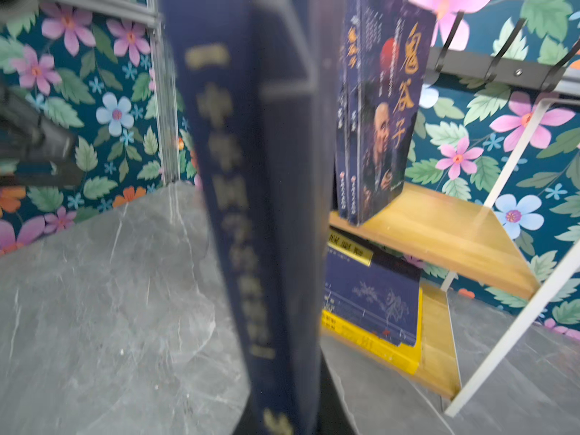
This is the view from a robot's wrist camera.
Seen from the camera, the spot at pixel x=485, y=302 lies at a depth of 21.6in.
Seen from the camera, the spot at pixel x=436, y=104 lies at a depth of 17.8in.
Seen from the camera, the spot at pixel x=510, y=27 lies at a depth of 14.6in.
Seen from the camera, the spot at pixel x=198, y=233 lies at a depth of 21.9in.
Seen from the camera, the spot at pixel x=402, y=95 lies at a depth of 11.6in.
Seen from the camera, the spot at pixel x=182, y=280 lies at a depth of 17.4in.
